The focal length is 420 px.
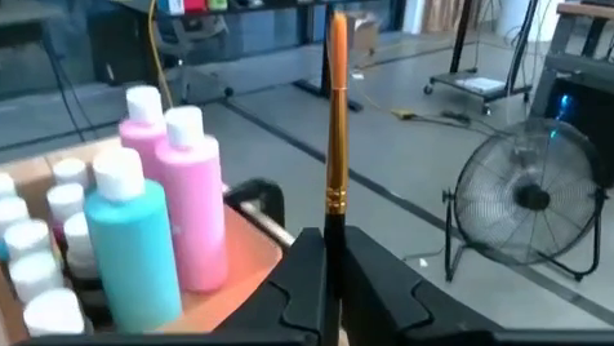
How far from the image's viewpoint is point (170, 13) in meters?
1.886

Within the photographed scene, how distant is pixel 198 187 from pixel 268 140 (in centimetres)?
228.1

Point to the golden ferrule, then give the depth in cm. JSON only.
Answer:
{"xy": [337, 171], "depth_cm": 9.9}

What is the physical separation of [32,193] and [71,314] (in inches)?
9.23

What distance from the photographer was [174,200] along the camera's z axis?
12.71 inches

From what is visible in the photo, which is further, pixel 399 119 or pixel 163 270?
pixel 399 119

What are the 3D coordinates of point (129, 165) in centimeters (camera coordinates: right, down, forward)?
(-10.8, -0.4, 24.9)

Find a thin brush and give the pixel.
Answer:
(336, 120)

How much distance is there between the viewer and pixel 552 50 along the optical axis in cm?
248.1

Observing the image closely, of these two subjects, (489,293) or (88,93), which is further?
(88,93)

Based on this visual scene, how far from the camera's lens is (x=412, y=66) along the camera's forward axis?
4.022 meters

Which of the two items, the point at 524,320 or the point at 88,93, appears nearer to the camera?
the point at 524,320

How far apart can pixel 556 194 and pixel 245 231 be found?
1.484m

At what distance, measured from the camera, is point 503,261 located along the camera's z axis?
1.578 metres

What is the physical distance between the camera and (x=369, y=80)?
3605 mm

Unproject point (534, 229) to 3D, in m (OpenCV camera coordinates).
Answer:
(0.823, 0.203, 1.528)

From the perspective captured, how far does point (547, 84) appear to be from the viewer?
7.945ft

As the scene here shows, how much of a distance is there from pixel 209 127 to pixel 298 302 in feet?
9.035

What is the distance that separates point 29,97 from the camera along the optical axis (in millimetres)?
3039
